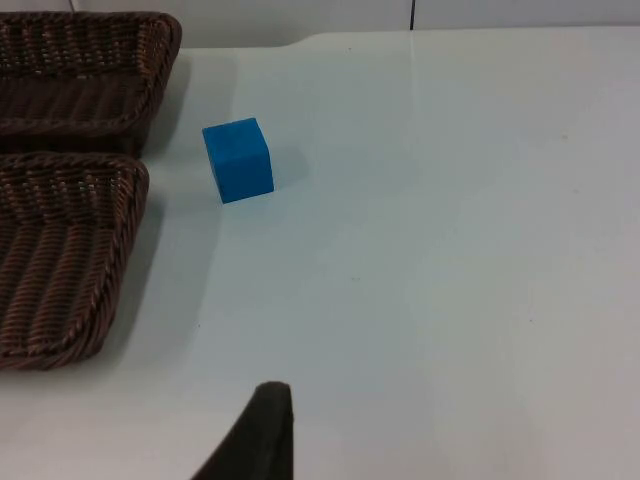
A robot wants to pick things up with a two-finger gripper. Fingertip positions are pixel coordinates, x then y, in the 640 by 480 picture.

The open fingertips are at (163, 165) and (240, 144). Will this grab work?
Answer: No

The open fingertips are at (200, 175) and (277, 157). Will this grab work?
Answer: Yes

